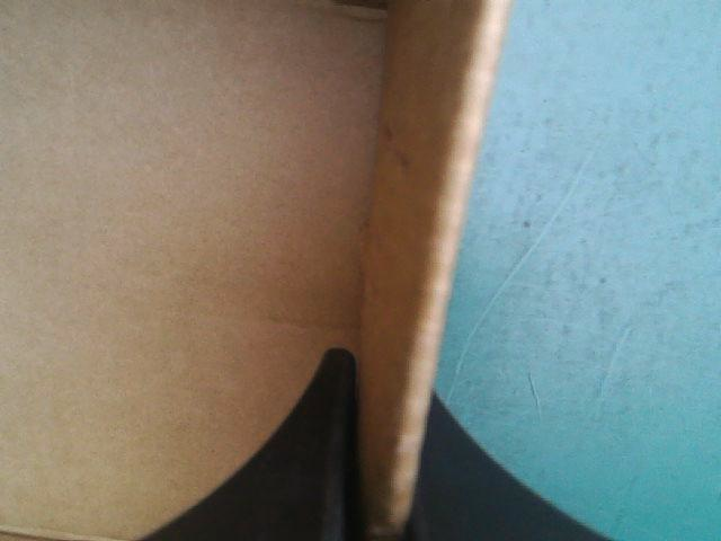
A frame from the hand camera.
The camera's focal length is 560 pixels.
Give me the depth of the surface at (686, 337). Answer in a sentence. Looking through the camera, the surface at (686, 337) is about 7.2 in away.
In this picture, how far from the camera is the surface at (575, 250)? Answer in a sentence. The surface at (575, 250) is at a depth of 7.1 in.
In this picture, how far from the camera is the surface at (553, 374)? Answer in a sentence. Relative to the camera, the surface at (553, 374) sits at a depth of 7.3 in.
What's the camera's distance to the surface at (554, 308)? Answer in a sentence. The camera sees the surface at (554, 308) at a depth of 7.2 in.
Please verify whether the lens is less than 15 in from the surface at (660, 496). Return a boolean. true
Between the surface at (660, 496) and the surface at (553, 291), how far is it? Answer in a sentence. The surface at (553, 291) and the surface at (660, 496) sit about 3.1 in from each other.
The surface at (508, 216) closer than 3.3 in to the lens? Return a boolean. false
